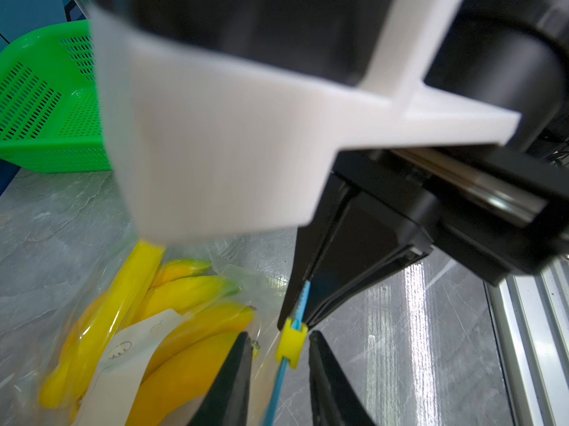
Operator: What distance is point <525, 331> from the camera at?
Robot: 25.2 cm.
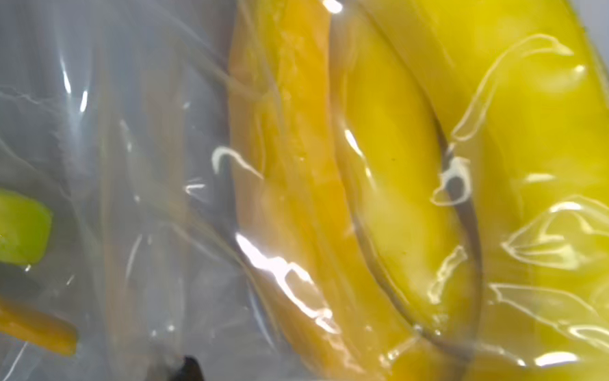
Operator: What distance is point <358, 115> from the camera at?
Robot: 12.3 cm.
